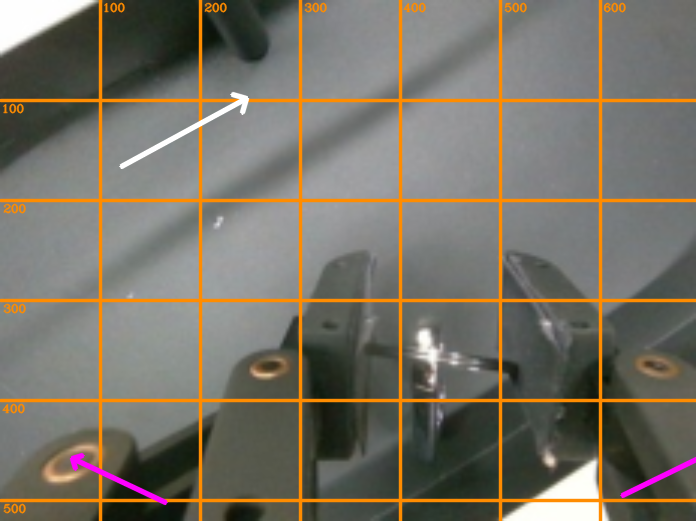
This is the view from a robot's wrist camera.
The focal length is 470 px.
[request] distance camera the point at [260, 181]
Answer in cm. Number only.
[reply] 14.1
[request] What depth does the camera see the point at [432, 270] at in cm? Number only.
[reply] 14.0
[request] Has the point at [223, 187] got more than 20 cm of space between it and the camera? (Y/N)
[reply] N
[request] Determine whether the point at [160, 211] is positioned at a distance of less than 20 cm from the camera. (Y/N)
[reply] Y
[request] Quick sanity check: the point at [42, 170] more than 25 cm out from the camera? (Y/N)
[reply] N
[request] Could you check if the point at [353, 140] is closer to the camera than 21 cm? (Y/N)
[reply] Y
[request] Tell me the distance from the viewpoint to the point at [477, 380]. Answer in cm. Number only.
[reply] 13.9
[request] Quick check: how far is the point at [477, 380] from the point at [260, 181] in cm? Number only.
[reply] 8.8
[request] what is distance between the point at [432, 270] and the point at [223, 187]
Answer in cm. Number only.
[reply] 6.6
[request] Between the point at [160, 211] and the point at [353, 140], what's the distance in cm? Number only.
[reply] 6.0
